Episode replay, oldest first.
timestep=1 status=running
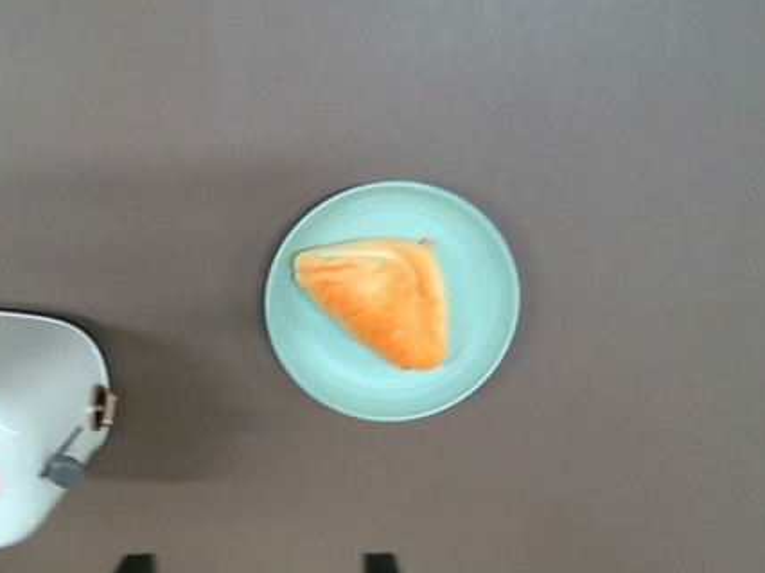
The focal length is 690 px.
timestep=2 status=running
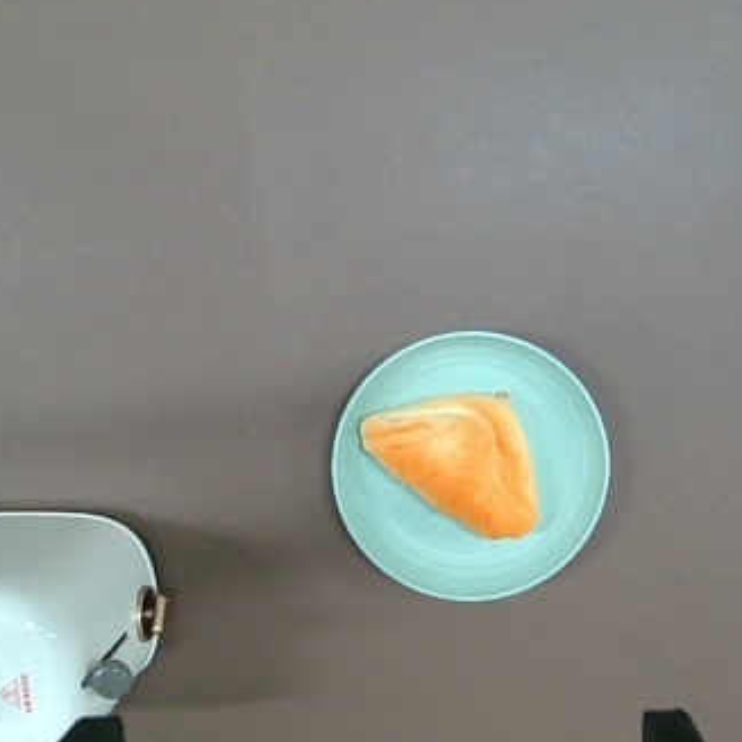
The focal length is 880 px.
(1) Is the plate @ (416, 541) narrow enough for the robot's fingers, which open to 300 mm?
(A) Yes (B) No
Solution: (A) Yes
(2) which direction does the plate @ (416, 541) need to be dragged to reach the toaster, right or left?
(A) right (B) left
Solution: (B) left
